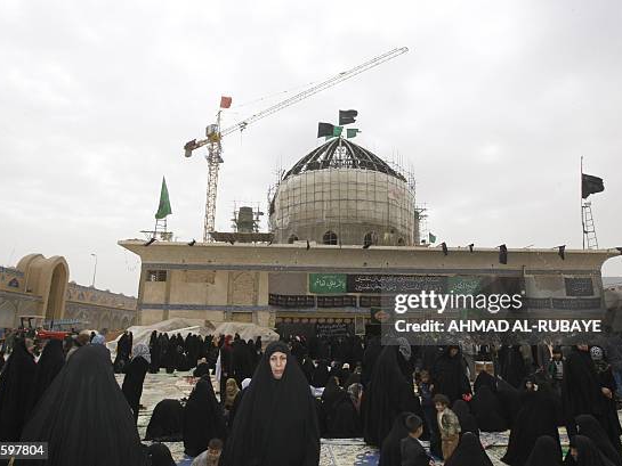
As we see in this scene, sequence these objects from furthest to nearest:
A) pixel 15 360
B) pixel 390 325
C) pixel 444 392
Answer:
1. pixel 390 325
2. pixel 444 392
3. pixel 15 360

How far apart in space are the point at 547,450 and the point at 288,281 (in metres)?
19.2

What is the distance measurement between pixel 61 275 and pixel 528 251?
27858 millimetres

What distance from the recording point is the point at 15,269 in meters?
25.8

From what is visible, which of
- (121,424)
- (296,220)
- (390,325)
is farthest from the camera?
(296,220)

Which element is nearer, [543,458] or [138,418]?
[543,458]

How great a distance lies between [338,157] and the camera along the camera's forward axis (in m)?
30.0

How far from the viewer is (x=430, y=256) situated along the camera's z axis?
22.9 metres

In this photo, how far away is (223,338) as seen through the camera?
1315 cm

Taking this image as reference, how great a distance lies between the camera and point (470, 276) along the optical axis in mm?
22618

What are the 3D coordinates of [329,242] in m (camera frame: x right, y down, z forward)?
(1.07, 0.53, 26.14)

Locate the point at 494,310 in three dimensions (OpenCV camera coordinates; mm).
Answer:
(8736, 3688, 21263)

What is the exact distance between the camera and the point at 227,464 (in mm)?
2927

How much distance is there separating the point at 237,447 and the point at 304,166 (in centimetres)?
2766

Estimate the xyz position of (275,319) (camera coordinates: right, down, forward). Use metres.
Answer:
(-1.70, 4.19, 21.78)

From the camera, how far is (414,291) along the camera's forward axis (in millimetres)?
22930

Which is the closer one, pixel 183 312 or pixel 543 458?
pixel 543 458

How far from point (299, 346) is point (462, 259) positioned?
13810 millimetres

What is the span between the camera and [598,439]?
12.0 feet

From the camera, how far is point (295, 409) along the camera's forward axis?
293 centimetres

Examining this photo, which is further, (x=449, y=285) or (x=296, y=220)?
(x=296, y=220)

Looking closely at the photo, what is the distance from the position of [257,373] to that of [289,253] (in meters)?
19.4

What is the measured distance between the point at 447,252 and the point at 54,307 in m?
24.5
